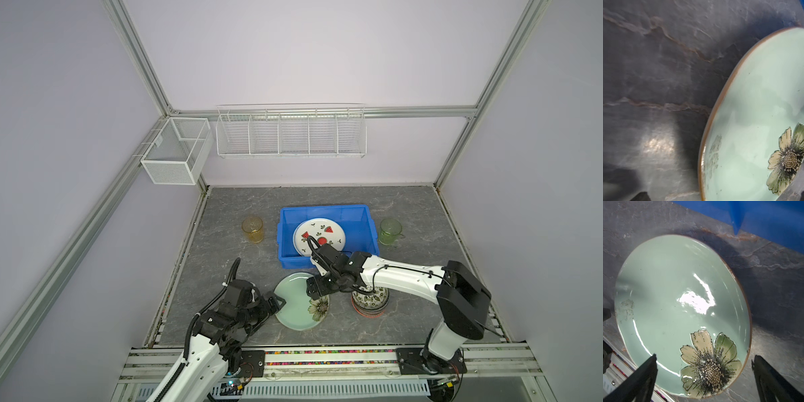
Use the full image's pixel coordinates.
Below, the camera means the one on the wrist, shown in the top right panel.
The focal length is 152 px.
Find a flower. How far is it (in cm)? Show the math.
Pixel: (790, 161)
Endpoints: (771, 190), (802, 124)
Apparent span = √((802 - 771)² + (190 - 124)²) = 73 px
Actual span ≈ 9.4 cm
Distance from the camera = focal length × actual span / apparent span = 152 × 9.4 / 73 = 19.6 cm
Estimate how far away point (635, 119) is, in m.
0.089
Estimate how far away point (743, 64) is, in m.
0.101
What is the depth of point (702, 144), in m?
0.097
